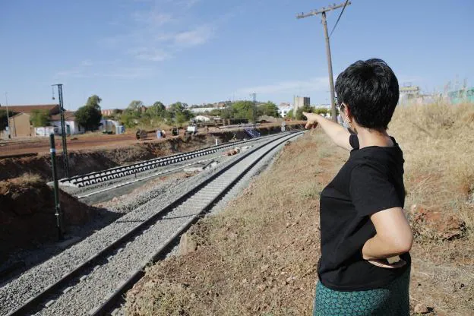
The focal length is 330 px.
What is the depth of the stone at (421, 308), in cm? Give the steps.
Endpoints: (413, 309), (428, 309)
Physical span ≈ 15.9 cm
Span in the image = 428 - 413 = 15 px
Distance from the camera = focal length × physical span / span in the image = 330 × 15.9 / 15 = 349.8 cm
